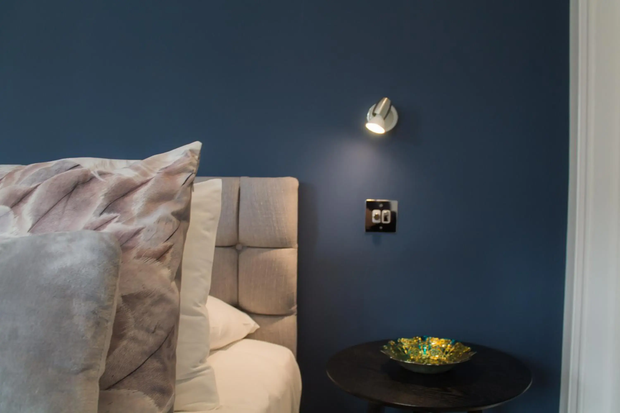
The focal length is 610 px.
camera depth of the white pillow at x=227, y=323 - 1.63 meters
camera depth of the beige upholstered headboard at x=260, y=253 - 1.80 meters
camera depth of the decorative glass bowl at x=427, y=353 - 1.63 meters
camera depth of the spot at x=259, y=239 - 1.80 meters
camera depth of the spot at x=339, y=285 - 1.88 meters
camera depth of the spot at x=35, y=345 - 0.95 meters
